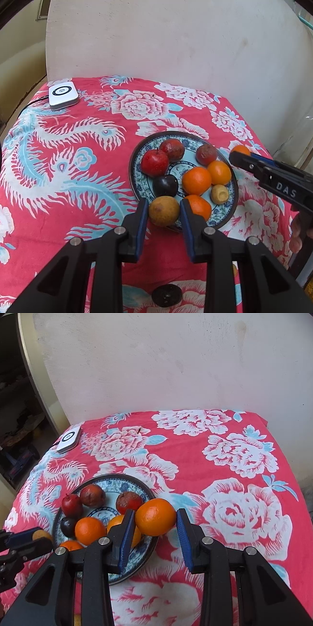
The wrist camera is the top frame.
**Question:** Which has the lower depth value, the blue patterned plate near (232, 190) or the dark plum near (165, 185)? Reply in plain English.
**Answer:** I'd say the dark plum.

**Question:** how far away is the small tan fruit near (220, 193) from the camera in this shot
I need it in mm. Reply in plain English.
**Answer:** I'd say 157 millimeters.

**Question:** Measure how far the small tan fruit near (220, 193) and the dark plum near (165, 185) are from each other. I need it in mm. Reply in plain English.
**Answer:** It comes to 68 millimeters.

**Question:** Is the separation between the tan-brown round fruit near (164, 211) and the camera under 60 millimeters?
**Answer:** No

